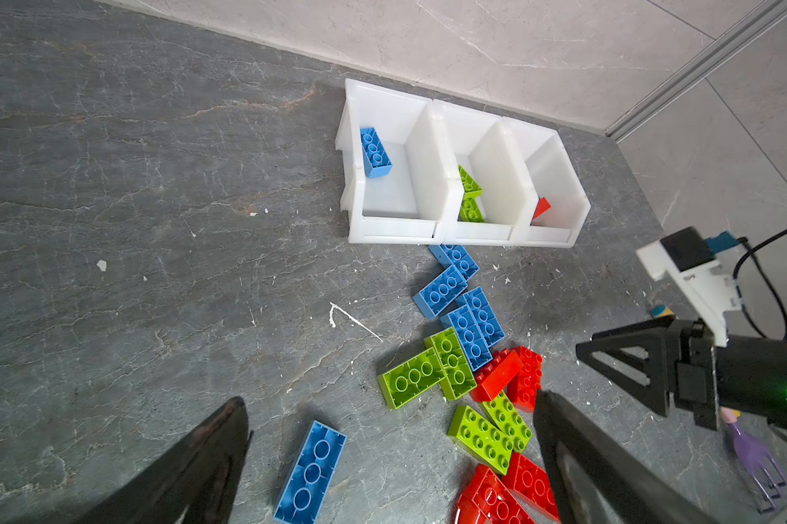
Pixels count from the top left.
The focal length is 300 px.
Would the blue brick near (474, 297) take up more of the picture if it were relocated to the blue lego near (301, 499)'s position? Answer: yes
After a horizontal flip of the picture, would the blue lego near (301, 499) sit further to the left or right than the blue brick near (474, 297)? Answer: right
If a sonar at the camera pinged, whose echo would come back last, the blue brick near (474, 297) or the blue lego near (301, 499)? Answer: the blue brick
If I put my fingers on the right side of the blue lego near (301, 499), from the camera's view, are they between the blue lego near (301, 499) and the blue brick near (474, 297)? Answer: yes
